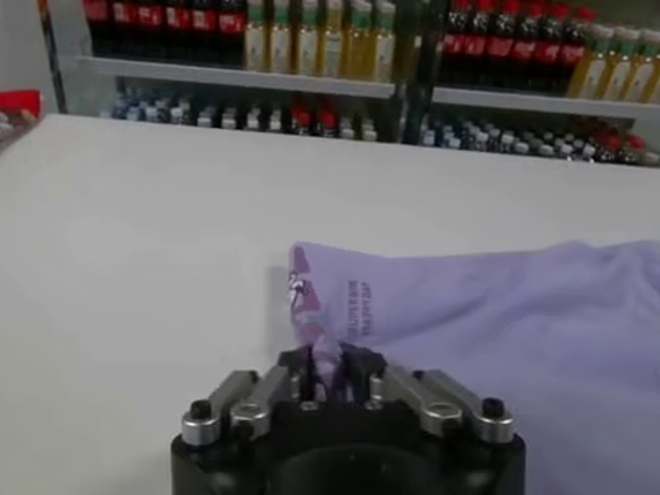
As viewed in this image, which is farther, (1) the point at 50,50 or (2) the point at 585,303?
(1) the point at 50,50

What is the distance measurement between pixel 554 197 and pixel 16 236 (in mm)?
487

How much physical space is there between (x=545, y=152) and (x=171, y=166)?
4.277ft

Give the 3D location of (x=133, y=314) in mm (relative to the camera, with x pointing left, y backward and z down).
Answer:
(115, -251, 39)

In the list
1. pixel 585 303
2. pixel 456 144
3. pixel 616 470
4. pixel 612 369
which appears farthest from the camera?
pixel 456 144

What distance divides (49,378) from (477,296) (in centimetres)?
24.8

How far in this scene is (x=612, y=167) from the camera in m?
0.569

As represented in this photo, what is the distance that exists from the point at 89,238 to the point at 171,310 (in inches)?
4.09

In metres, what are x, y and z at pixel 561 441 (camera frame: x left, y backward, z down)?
(-0.108, -0.210, 0.091)

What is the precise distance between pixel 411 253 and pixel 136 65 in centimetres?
112.9

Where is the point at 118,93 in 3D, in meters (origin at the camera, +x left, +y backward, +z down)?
(0.694, -1.408, -0.504)

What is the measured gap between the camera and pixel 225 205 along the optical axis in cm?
37.3

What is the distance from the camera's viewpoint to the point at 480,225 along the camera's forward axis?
392 mm

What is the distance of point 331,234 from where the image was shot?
351mm

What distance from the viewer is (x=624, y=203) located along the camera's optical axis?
470 mm

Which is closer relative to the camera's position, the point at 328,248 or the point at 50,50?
the point at 328,248

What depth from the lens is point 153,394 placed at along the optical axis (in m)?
0.208

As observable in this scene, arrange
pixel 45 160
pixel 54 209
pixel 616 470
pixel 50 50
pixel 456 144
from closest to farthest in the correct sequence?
pixel 616 470 → pixel 54 209 → pixel 45 160 → pixel 50 50 → pixel 456 144

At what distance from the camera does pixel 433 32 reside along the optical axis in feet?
3.654

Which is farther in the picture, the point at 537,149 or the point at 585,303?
the point at 537,149

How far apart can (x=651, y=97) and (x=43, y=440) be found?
5.562ft

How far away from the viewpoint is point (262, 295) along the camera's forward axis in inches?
10.99

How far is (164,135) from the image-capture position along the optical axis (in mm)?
494
